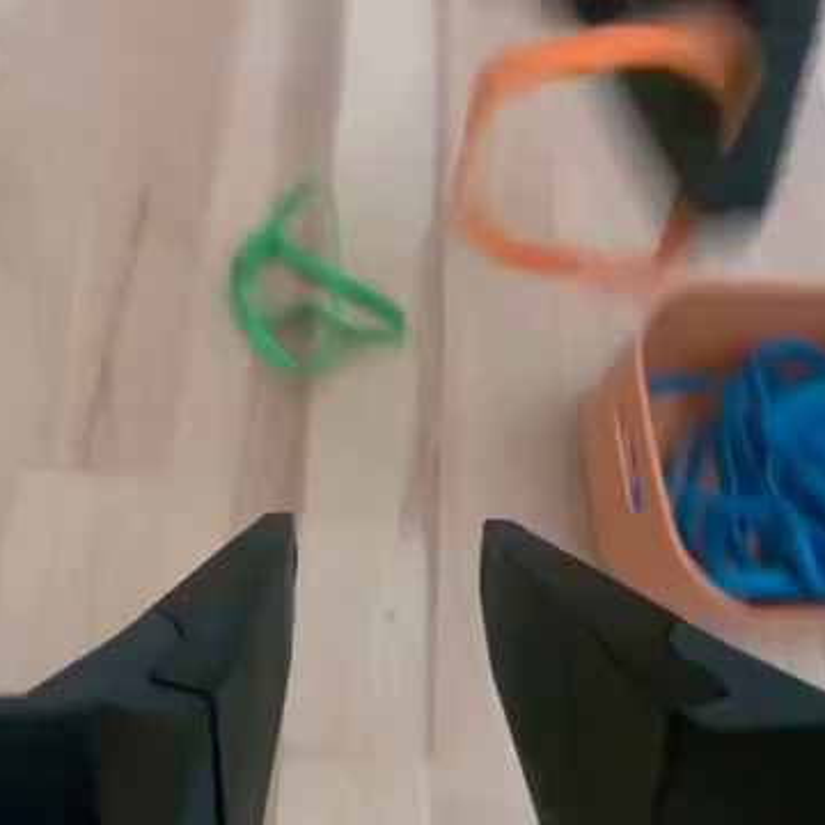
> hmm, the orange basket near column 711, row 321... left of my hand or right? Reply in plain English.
Hmm, right.
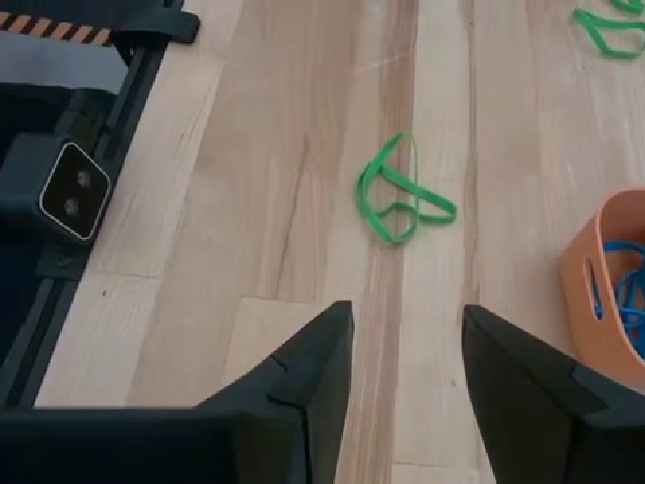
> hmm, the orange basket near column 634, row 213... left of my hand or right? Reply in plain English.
Hmm, right.
